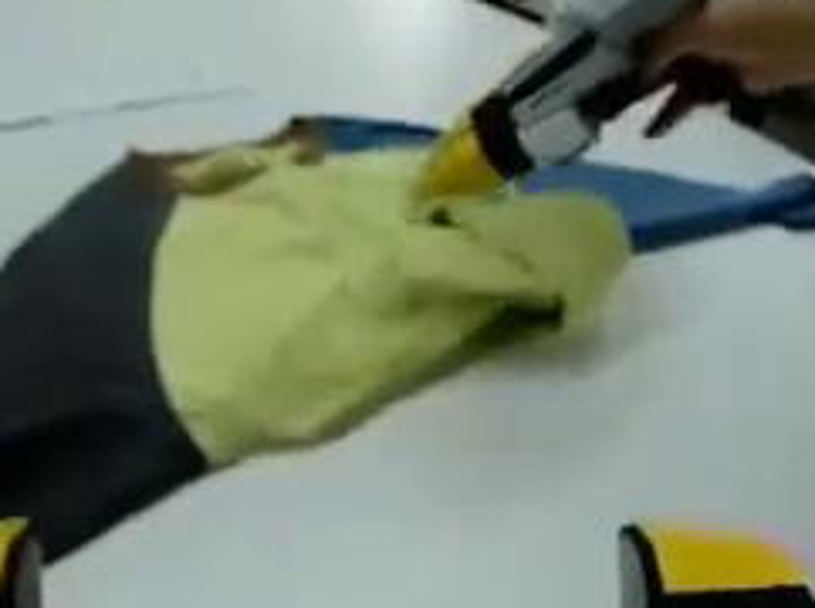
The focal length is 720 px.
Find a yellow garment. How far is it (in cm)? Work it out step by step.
Pixel: (316, 298)
Opposite edges: (154, 323), (610, 209)
Size in the image = √((610 − 154)² + (323 − 209)²) = 470 px
Real size ≈ 21.6 cm
Depth = focal length × real size / size in the image = 720 × 21.6 / 470 = 33.1 cm
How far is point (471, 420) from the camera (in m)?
0.275
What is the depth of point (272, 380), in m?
0.274
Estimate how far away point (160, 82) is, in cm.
54.8
